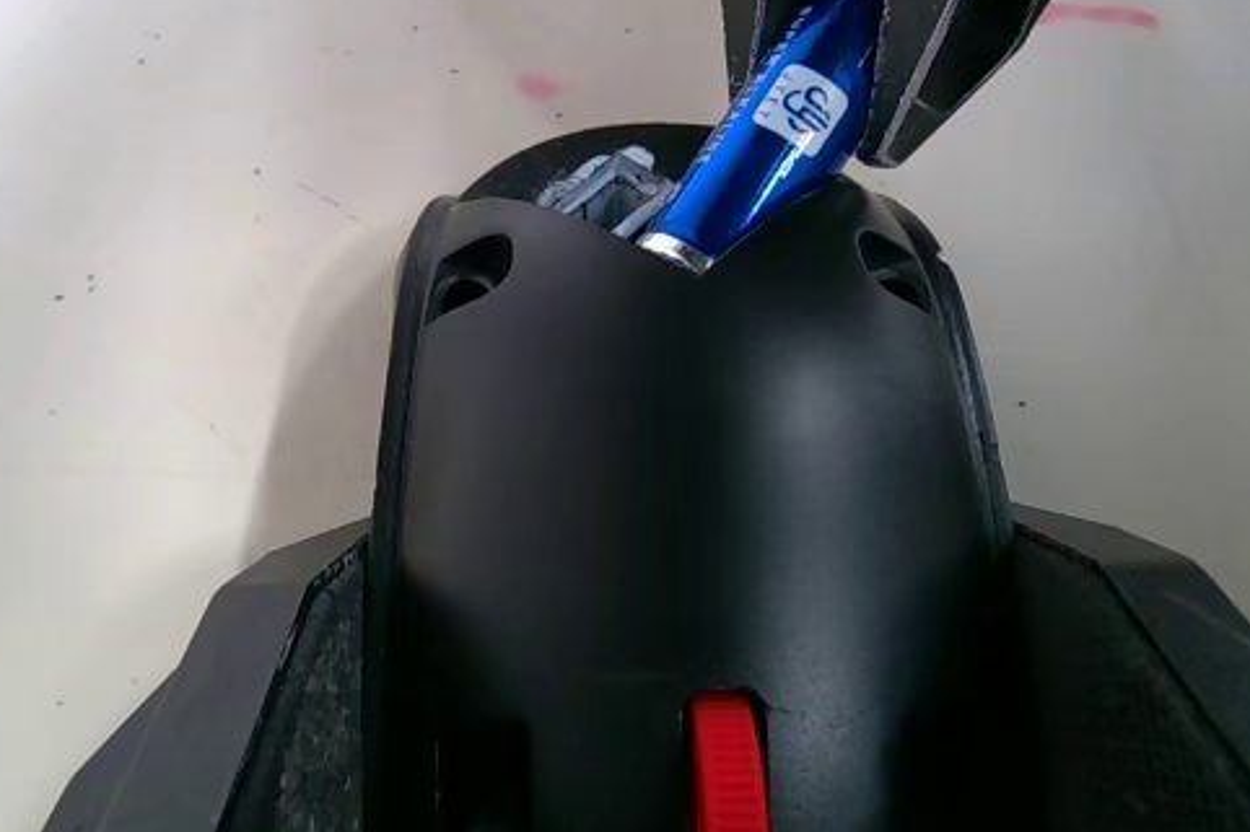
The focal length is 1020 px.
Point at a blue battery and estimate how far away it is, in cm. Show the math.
Position in the image: (794, 128)
Edge pixels: (754, 77), (852, 149)
Size in the image = √((852 - 754)² + (149 - 77)²) = 122 px
True size ≈ 1.2 cm
Distance from the camera = focal length · true size / size in the image = 1020 · 1.2 / 122 = 10.0 cm
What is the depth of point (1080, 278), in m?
0.137
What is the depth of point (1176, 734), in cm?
6.2
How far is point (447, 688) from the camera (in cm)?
8.0
